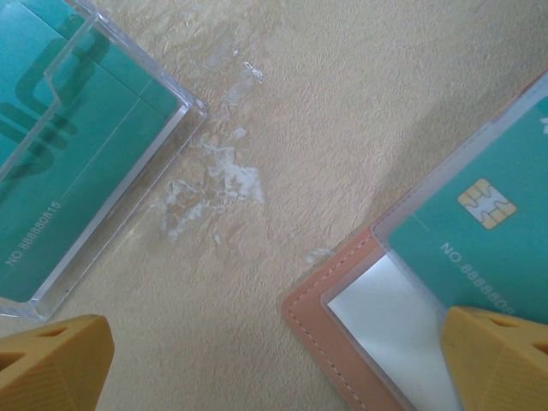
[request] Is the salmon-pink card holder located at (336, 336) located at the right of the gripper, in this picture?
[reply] yes
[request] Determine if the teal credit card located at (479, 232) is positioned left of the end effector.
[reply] no
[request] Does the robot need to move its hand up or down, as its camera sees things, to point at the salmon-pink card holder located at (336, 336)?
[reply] down
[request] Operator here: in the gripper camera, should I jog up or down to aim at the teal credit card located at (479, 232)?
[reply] up
